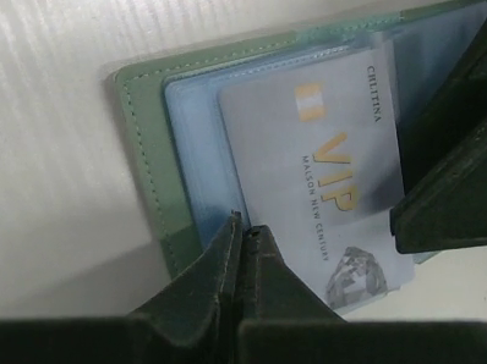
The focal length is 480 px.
> Would swinging the camera left bring the card holder at pixel (140, 82) closer to the middle of the image?
yes
> If I pad the canvas so the card holder at pixel (140, 82) ends up centred, which side needs the extra padding, left or right?
left
